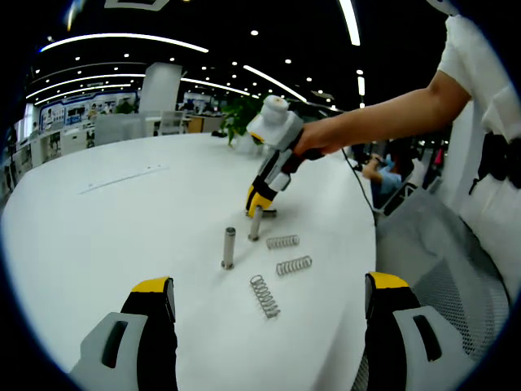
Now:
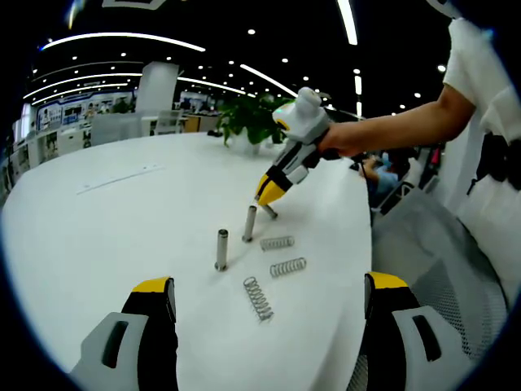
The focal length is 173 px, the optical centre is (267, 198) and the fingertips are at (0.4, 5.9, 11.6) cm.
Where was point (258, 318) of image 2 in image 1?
[264, 316]
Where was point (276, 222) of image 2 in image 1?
[281, 221]
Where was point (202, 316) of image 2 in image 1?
[207, 314]
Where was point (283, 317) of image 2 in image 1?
[289, 315]
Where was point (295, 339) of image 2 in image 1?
[301, 337]
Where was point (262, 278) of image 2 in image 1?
[268, 277]
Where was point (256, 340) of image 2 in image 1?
[261, 338]
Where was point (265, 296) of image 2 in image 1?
[272, 294]
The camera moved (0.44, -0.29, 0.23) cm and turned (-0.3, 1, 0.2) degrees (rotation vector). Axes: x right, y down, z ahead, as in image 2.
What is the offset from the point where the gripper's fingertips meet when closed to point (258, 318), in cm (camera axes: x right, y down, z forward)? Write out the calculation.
Same point in image 1: (264, 316)
Lens distortion: too large to triangulate
Depth ≈ 15.2 cm
Right of the camera ≈ -1.0 cm
Down from the camera ≈ 12.7 cm
From the fingertips = (right, down, depth) − fingertips = (-1.0, 12.7, 15.2) − (0.4, 5.9, 11.6) = (-1.4, 6.8, 3.6) cm
Between the fingers? no
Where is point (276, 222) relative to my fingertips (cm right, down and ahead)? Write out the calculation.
Same point in image 1: (281, 221)
Lens distortion: small
With the camera's turn undone = (281, 221) rotated by (0.3, -1, -0.2) degrees = (278, 220)
Disparity in x = 278 − 276 = 2 px, too small to triangulate
Depth ≈ 32.9 cm
Right of the camera = (x − centre x) × depth ÷ focal length = (276 − 267) × 32.9 ÷ 173 = 1.7 cm
Down from the camera = (y − centre y) × depth ÷ focal length = (222 − 198) × 32.9 ÷ 173 = 4.6 cm
From the fingertips = (right, down, depth) − fingertips = (1.7, 4.6, 32.9) − (0.4, 5.9, 11.6) = (1.3, -1.3, 21.3) cm
Between the fingers? no
